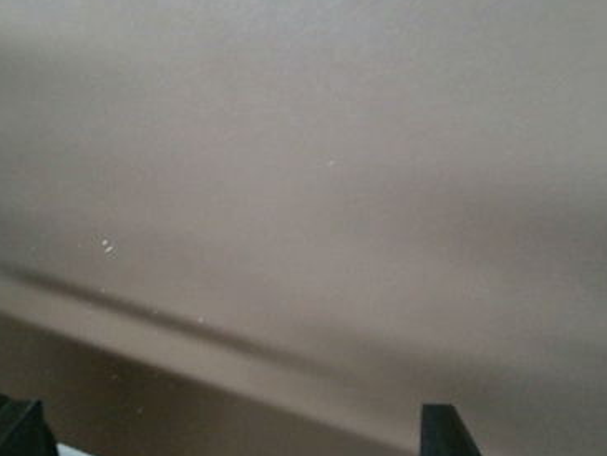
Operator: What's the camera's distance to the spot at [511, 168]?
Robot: From the viewpoint of this photo, the spot at [511, 168] is 272 millimeters away.
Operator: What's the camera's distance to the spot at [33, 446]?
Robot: From the viewpoint of this photo, the spot at [33, 446] is 145 millimeters away.
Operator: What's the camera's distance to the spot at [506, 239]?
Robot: From the viewpoint of this photo, the spot at [506, 239] is 279 millimeters away.
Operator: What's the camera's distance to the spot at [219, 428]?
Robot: From the viewpoint of this photo, the spot at [219, 428] is 333 millimeters away.
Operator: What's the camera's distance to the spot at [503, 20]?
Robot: From the viewpoint of this photo, the spot at [503, 20] is 259 millimeters away.
